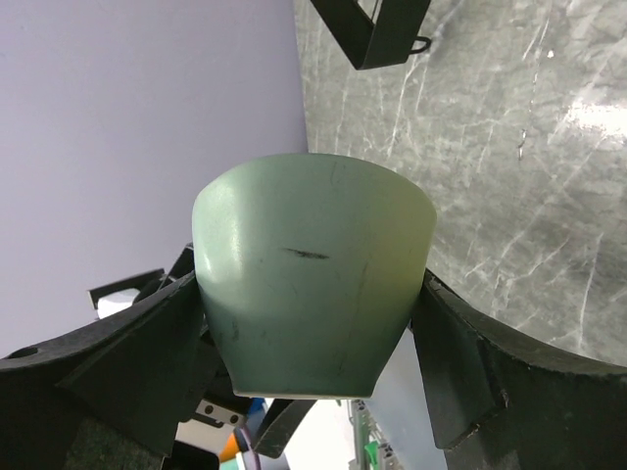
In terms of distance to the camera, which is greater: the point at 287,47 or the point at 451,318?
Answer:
the point at 287,47
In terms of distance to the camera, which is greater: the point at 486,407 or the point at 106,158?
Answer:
the point at 106,158
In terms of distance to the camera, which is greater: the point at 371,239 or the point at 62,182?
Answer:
the point at 62,182
